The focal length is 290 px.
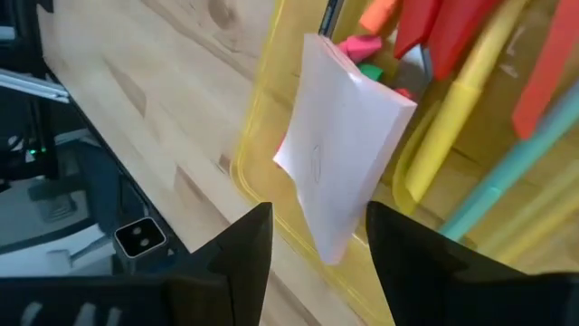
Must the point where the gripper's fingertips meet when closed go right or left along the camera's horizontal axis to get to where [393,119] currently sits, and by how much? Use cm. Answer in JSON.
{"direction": "right", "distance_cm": 1.9}

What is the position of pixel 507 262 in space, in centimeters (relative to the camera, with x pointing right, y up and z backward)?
(9.3, -4.4, -12.8)

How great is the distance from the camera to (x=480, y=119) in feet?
0.399

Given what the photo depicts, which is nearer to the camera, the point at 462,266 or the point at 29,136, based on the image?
the point at 462,266

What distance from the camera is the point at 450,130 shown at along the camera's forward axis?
120 millimetres

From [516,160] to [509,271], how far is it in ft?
0.222

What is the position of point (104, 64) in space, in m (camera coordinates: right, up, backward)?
(-0.230, 0.118, -0.350)

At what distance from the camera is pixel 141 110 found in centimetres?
31.7

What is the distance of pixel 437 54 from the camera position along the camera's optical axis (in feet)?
0.372

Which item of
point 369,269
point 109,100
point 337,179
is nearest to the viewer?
point 337,179

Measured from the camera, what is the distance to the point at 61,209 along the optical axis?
155.5 centimetres

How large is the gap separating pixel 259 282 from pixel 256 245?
14 millimetres

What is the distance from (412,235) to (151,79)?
290 millimetres

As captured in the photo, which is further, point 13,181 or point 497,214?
point 13,181

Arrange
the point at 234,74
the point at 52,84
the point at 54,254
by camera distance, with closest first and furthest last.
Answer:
the point at 234,74, the point at 52,84, the point at 54,254

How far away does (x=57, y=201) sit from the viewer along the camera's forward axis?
60.73 inches

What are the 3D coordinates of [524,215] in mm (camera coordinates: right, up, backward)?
(95, -21, -120)

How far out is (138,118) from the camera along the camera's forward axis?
0.327 meters

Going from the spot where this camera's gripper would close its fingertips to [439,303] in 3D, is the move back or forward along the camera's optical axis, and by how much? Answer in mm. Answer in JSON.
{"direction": "back", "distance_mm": 47}

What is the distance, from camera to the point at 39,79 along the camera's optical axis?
20.51 inches

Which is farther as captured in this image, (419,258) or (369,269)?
(369,269)

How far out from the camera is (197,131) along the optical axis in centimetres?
25.8

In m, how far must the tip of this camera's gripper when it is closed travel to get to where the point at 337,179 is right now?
0.014

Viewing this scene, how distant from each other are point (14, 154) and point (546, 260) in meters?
0.842

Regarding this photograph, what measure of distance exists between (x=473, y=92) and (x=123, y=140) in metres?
0.387

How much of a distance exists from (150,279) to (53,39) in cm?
58.8

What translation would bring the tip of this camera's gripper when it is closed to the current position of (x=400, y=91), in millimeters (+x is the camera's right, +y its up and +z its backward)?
(37, 51, -25)
